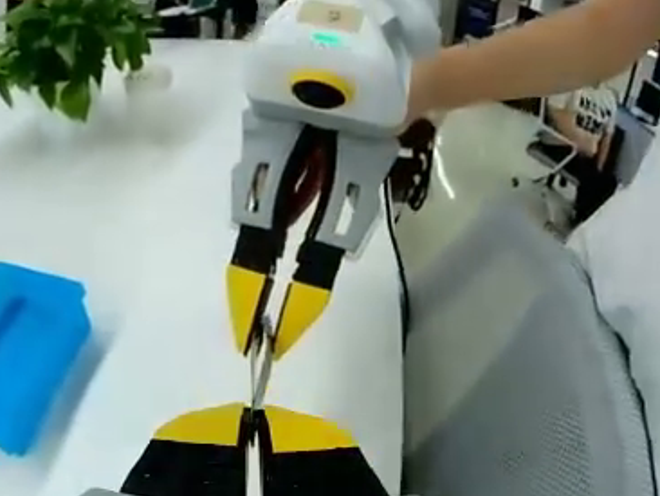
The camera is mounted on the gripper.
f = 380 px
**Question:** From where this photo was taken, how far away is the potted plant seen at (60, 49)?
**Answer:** I'd say 39.8 centimeters.

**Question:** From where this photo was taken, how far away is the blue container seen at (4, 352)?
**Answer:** I'd say 25.2 centimeters.

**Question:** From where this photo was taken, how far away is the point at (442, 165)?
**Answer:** I'd say 259.7 centimeters.

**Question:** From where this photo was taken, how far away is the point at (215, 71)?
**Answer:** I'd say 102.9 centimeters.

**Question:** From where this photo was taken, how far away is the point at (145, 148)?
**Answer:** I'd say 59.4 centimeters.

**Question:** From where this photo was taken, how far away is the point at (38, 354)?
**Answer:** I'd say 26.6 centimeters.

